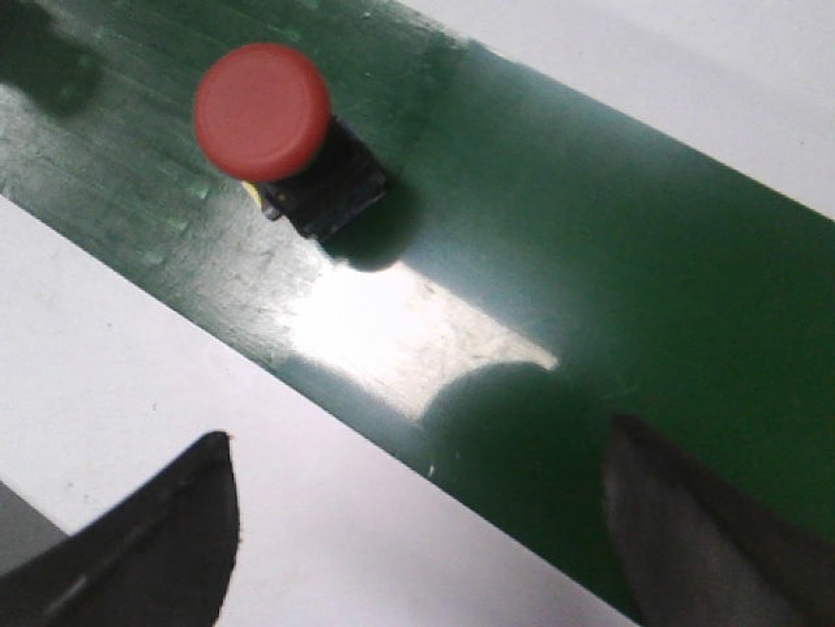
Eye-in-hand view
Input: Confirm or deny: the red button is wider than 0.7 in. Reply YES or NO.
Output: YES
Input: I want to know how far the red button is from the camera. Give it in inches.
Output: 6.7
